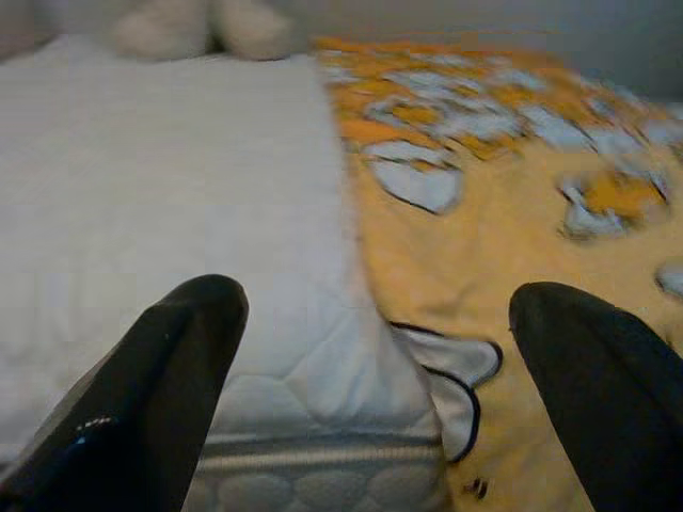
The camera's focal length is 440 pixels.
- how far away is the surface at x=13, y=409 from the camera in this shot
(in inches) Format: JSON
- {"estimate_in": 13.1}
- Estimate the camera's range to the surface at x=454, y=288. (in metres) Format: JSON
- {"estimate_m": 0.392}
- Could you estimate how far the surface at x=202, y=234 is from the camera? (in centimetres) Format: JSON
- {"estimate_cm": 46.9}
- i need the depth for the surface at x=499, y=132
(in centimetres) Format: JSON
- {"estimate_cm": 74.3}
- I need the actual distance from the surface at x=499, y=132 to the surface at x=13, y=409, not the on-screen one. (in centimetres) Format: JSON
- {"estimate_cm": 74.1}
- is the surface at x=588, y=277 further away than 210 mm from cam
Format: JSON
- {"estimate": true}
